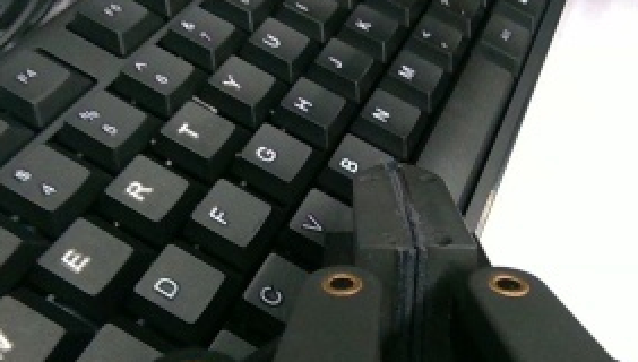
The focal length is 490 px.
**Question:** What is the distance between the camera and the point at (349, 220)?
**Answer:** Estimated at 11.6cm.

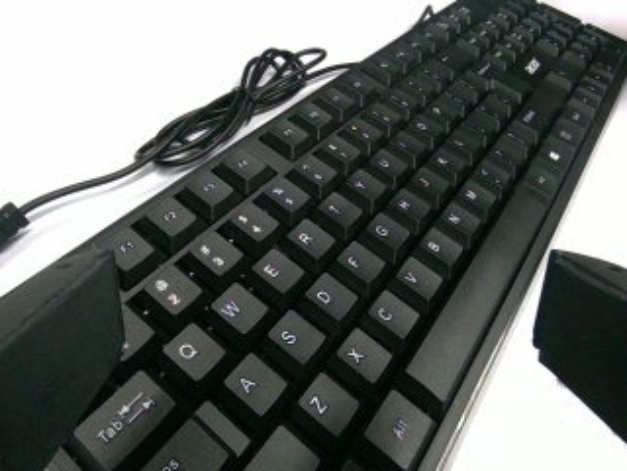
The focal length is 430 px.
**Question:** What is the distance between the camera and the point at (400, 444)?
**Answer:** Estimated at 11.9cm.

